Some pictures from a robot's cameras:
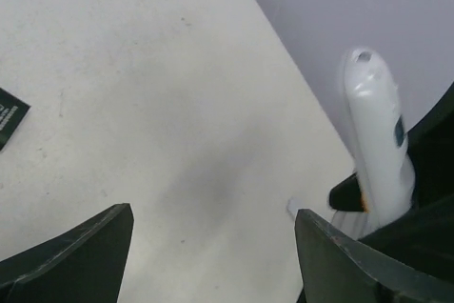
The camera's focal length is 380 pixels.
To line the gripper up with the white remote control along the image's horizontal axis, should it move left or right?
Right.

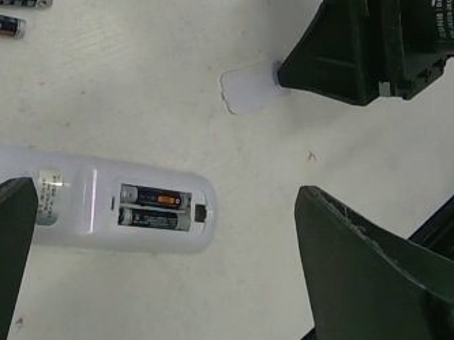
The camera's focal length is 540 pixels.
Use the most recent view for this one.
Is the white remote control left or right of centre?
Left.

